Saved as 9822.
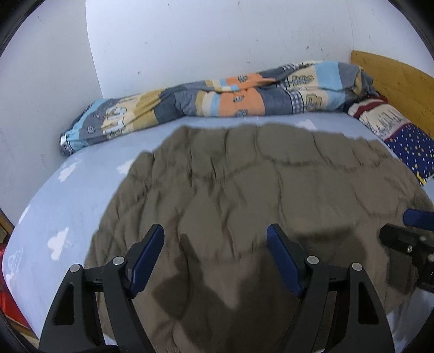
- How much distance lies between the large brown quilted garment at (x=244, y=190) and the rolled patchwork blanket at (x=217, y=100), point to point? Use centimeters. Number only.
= 52.5
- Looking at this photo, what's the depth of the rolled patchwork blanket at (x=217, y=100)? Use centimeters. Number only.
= 58.3
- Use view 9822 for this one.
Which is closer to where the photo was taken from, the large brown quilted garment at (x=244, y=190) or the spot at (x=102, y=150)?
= large brown quilted garment at (x=244, y=190)
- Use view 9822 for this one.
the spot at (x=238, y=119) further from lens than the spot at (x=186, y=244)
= yes
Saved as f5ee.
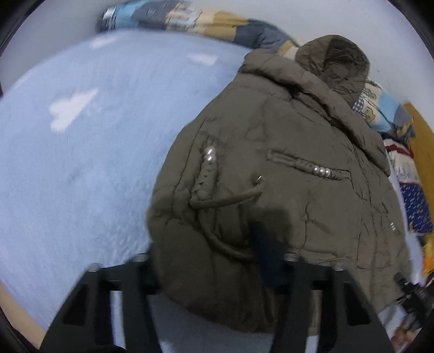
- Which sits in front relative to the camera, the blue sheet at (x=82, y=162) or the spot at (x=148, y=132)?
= blue sheet at (x=82, y=162)
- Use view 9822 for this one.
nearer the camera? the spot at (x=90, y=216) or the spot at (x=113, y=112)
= spot at (x=90, y=216)
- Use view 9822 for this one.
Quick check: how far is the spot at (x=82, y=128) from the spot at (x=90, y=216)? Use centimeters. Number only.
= 58.5
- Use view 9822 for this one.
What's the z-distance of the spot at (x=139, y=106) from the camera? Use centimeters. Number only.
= 61.3
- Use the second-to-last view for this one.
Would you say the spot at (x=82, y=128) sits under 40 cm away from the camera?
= no
